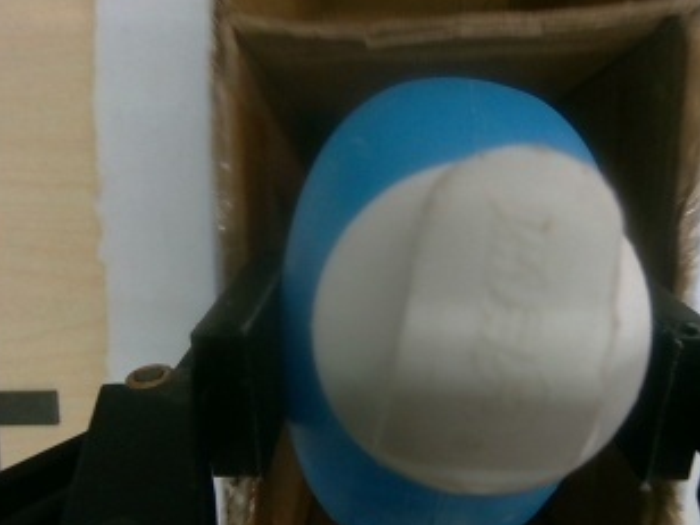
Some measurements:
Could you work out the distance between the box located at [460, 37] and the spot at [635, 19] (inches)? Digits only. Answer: 1.4
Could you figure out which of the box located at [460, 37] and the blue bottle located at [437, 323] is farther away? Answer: box
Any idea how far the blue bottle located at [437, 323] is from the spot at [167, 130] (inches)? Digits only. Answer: 10.1
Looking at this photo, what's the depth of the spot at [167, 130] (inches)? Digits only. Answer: 10.9
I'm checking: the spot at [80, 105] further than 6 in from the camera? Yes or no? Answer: Yes
